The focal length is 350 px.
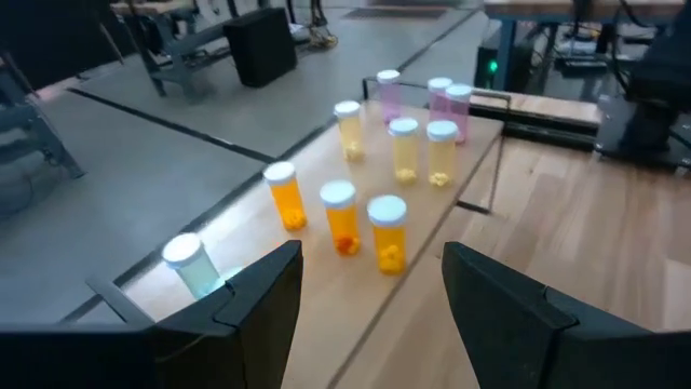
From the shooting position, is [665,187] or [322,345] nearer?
[322,345]

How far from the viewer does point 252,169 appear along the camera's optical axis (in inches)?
85.68

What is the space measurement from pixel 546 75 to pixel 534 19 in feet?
3.359

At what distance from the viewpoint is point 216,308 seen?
63 mm

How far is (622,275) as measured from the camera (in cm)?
39.7

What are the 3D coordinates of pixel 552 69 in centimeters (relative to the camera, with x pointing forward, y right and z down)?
(231.1, 136.5, -85.0)

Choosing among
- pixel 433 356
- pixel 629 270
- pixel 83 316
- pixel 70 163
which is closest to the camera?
pixel 433 356

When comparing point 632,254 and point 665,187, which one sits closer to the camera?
point 632,254

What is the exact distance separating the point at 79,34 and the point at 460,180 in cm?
480.1

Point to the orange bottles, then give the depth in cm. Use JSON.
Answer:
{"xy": [339, 215], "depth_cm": 26.2}

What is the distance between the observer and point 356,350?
0.746 feet

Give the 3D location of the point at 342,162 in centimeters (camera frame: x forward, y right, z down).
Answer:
(39.4, -0.5, -3.9)

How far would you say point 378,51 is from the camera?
343.7 cm

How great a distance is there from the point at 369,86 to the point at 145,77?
420.2 centimetres

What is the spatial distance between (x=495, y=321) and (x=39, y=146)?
3.114 meters

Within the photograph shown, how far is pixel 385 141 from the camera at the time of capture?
1.369ft

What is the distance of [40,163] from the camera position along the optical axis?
2597 millimetres

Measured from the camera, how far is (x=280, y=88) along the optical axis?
3.095m
